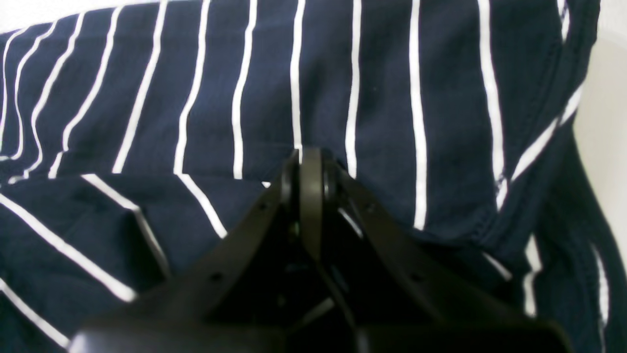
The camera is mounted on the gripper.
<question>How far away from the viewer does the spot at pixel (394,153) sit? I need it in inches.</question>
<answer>Around 4.8 inches</answer>
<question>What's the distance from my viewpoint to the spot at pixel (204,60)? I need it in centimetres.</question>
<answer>Around 16.3 centimetres</answer>
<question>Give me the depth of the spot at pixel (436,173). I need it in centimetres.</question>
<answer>Around 11.5 centimetres</answer>
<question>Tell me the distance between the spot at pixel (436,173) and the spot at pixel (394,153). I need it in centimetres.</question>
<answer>Around 2.0 centimetres</answer>
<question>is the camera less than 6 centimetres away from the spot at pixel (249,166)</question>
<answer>No</answer>
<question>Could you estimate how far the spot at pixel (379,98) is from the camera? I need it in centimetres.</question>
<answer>Around 13.1 centimetres</answer>
